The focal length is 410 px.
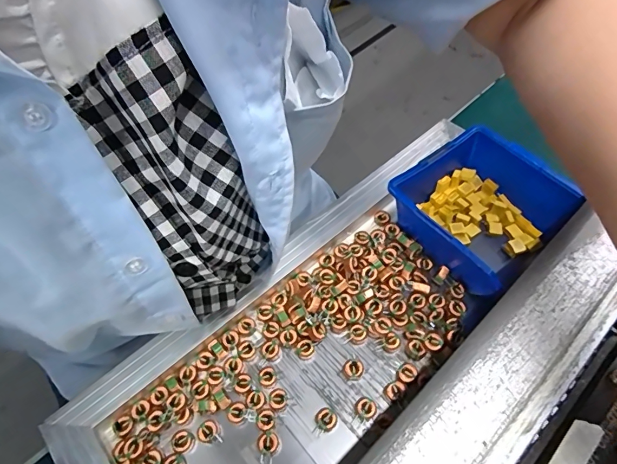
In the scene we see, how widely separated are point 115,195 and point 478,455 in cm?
20.4

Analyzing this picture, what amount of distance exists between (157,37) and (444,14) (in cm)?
15.0

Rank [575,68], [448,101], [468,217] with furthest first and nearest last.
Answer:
[448,101] > [468,217] > [575,68]

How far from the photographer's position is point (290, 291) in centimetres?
35.9

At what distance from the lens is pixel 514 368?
0.209 metres

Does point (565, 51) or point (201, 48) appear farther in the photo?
point (565, 51)

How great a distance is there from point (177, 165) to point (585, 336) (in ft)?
0.747

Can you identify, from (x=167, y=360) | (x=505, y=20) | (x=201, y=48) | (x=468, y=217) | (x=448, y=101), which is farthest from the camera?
(x=448, y=101)

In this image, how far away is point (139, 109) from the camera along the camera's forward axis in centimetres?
16.4

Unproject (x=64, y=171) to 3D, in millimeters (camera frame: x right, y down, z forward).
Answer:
(-101, -25, 170)

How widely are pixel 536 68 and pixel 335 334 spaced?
0.771 feet

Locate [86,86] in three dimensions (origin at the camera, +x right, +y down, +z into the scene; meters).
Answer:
(-0.093, -0.061, 0.172)

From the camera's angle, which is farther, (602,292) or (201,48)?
(602,292)

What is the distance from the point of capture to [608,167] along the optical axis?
182mm

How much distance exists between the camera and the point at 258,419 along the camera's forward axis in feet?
0.993

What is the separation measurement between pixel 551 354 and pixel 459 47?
1.657 meters

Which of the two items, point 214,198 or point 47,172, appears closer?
point 47,172

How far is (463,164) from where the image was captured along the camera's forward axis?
0.408m

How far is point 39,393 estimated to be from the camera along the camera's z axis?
1036 mm

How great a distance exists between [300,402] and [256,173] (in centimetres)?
19.6

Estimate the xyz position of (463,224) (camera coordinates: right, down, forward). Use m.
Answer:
(0.146, -0.007, 0.384)

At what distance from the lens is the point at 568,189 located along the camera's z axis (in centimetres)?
33.6

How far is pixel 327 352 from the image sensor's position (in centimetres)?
33.7
